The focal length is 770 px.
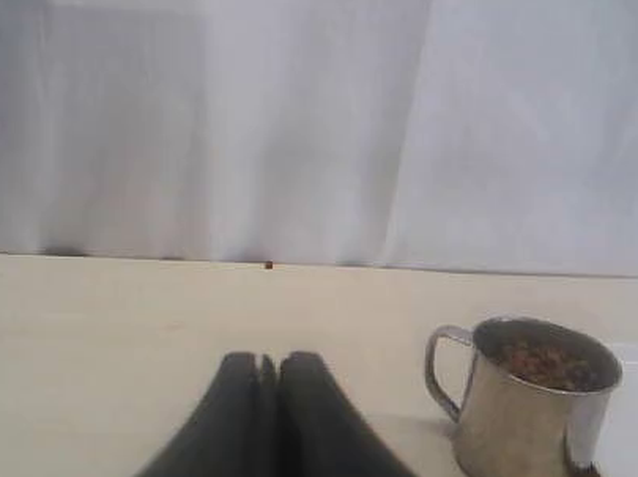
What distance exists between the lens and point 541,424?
43.3 cm

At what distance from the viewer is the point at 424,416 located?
1.701ft

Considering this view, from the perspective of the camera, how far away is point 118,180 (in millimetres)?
661

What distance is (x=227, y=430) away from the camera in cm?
8.9

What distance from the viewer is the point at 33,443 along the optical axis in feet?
1.479

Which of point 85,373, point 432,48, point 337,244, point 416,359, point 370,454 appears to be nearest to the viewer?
point 370,454

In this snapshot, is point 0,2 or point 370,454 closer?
point 370,454

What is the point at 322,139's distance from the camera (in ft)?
2.194

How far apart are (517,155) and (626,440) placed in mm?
275

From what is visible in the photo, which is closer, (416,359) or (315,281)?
(416,359)

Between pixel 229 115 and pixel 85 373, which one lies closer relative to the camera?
pixel 85 373

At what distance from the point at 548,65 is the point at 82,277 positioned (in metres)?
0.435

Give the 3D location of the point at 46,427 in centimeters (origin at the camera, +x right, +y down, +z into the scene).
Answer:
(-16.5, 11.5, 46.6)

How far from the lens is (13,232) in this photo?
2.193 ft

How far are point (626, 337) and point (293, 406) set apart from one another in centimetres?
61.5

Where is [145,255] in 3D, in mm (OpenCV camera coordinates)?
(-157, 16, 694)

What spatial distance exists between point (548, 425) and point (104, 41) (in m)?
0.431

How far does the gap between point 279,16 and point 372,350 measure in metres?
0.274

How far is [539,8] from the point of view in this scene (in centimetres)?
64.8

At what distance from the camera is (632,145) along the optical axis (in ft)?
2.336

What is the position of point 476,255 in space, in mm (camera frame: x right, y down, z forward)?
(148, 16, 738)

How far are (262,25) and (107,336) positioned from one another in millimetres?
272

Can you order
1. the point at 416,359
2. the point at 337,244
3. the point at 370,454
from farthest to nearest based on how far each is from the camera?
the point at 337,244 > the point at 416,359 > the point at 370,454
